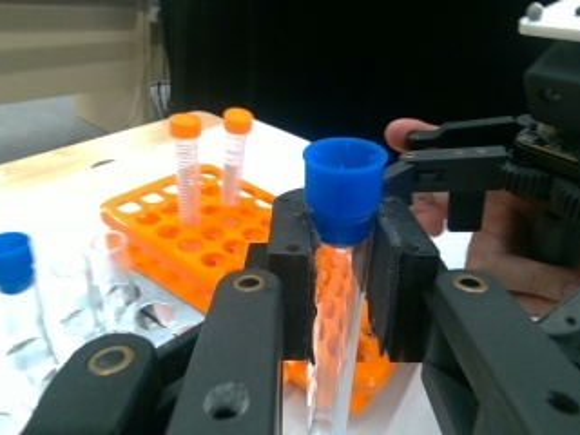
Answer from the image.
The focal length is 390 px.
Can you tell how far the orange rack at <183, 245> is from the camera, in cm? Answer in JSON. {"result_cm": 28.6}
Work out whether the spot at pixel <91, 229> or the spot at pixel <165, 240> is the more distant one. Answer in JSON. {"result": "spot at pixel <91, 229>"}
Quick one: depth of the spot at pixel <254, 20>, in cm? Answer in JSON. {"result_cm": 130.3}
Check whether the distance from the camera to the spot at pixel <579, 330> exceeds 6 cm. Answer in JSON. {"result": true}
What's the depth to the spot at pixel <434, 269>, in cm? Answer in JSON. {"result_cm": 7.6}
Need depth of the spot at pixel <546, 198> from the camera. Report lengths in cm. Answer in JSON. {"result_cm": 17.7}
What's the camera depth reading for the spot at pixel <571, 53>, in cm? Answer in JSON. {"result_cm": 16.2}
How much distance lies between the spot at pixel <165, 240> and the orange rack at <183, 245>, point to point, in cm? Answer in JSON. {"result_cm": 1.3}
